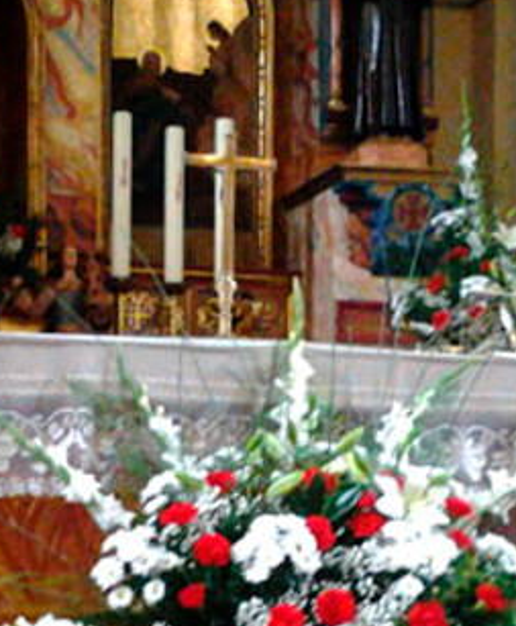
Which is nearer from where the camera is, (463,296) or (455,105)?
(463,296)

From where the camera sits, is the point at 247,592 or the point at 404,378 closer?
the point at 247,592

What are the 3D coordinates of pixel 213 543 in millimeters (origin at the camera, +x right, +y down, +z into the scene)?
(-96, 494, 4115)

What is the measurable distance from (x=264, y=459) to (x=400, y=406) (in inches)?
18.2

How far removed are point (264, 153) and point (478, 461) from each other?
4032 millimetres

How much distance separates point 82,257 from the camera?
27.4ft

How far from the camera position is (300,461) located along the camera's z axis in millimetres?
4440

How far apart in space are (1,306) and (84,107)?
1.11m

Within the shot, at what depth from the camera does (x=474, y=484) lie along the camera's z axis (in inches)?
213

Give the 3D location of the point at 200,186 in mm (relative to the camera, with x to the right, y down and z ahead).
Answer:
(-264, -581, 8960)

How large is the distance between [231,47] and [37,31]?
1041 mm

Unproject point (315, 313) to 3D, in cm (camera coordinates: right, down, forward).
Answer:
(25, 0, 857)

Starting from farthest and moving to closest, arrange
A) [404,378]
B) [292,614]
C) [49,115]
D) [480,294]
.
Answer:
[49,115] > [480,294] > [404,378] > [292,614]

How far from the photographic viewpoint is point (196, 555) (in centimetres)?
413

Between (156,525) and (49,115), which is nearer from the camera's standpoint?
(156,525)

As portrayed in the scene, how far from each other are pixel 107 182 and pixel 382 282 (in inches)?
52.4

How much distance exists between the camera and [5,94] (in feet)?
29.1

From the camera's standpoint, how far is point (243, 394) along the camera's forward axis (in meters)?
5.03

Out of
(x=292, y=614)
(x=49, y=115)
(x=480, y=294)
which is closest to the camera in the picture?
(x=292, y=614)

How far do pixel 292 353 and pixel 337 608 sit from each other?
0.73 m

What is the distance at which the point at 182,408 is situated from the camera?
4.98 m

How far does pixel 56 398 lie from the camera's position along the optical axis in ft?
15.8

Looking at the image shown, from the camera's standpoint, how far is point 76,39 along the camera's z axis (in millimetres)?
8624
